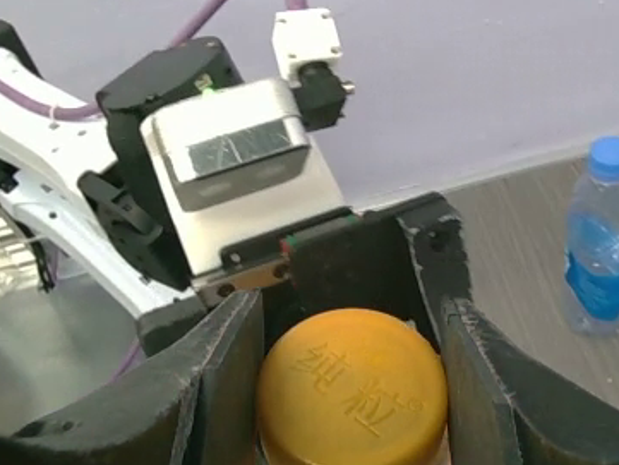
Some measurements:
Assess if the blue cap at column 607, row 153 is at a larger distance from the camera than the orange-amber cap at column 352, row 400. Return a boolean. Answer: True
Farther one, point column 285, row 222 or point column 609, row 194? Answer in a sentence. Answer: Seen from the camera, of point column 285, row 222 and point column 609, row 194 the further one is point column 609, row 194.
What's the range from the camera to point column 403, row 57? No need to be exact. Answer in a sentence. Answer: Point column 403, row 57 is at a depth of 0.75 meters.
